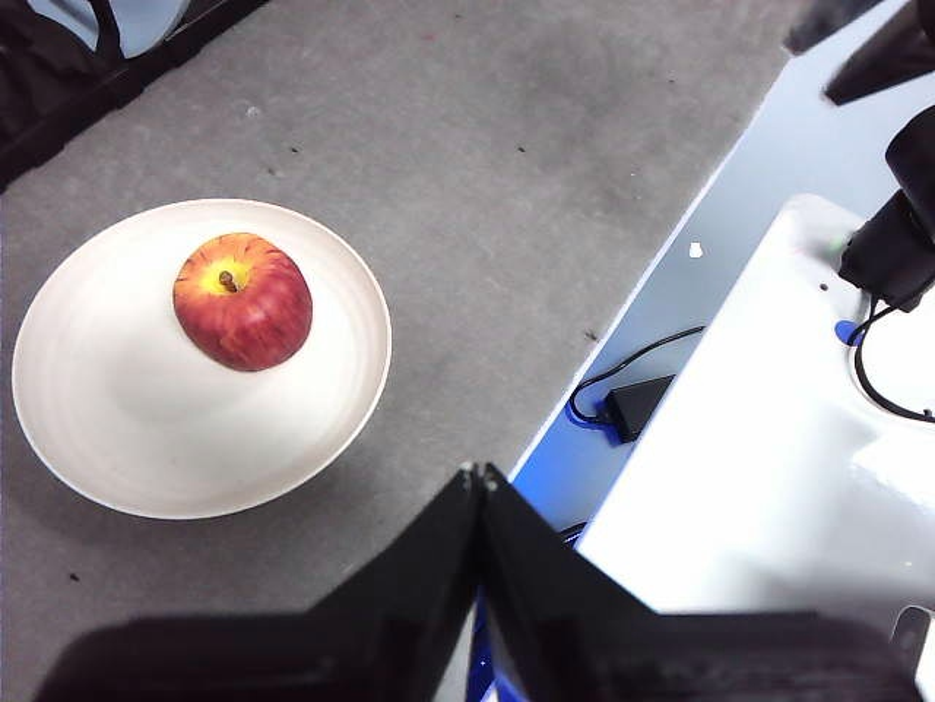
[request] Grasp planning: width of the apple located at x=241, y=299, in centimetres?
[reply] 7.6 cm
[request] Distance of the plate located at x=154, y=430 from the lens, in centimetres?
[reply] 37.2 cm
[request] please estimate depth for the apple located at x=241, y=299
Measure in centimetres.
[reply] 34.8 cm
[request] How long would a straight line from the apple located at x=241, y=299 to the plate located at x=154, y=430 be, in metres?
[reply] 0.095 m
